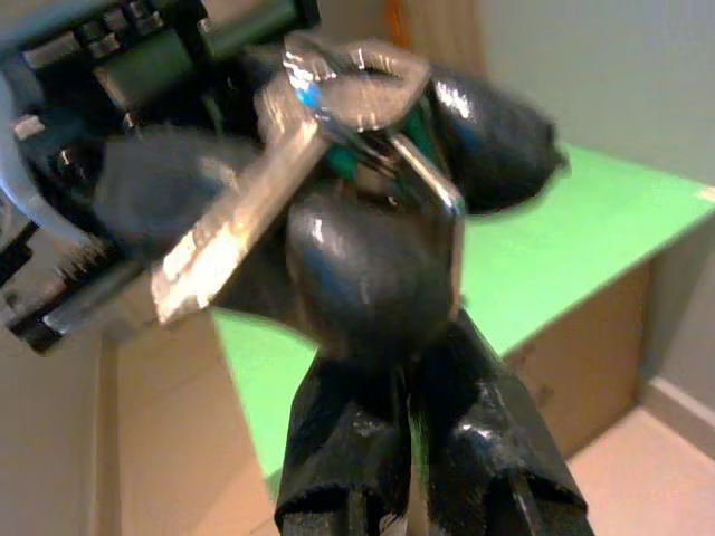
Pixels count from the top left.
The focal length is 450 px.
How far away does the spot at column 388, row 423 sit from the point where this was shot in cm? 6.2 cm.
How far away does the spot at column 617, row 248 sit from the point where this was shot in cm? 53.6 cm.
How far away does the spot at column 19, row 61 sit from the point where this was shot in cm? 9.2 cm.
